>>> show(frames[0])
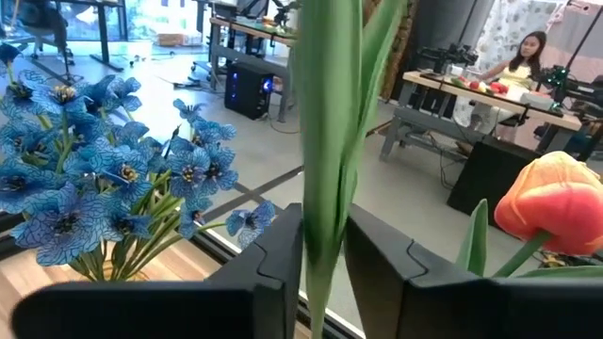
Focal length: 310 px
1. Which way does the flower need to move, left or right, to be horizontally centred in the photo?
left
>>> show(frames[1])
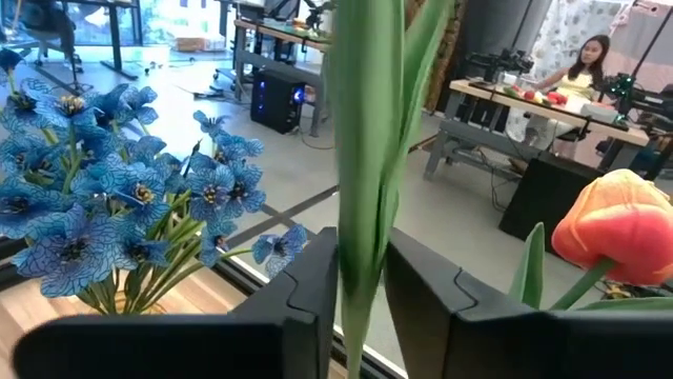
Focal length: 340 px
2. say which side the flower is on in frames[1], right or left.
right
